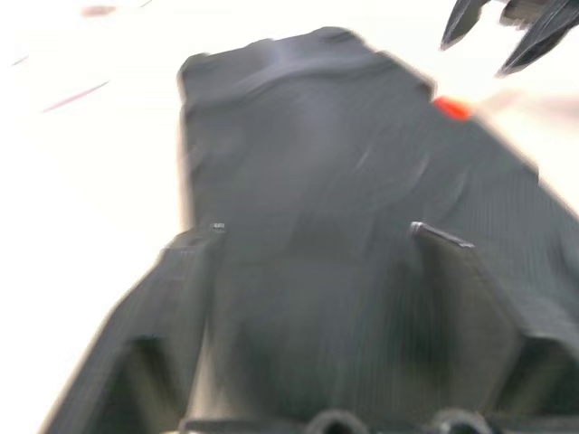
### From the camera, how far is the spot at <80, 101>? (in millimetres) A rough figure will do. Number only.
300

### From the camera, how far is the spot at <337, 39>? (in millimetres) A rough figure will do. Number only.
290

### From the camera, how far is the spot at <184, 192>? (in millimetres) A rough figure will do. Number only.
195

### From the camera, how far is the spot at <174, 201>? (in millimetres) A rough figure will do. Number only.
195

